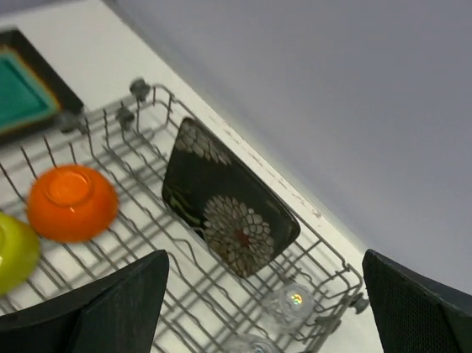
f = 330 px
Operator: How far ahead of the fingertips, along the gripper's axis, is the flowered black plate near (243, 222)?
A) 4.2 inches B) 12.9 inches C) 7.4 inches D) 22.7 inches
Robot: C
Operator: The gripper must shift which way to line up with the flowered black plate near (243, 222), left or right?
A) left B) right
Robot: A
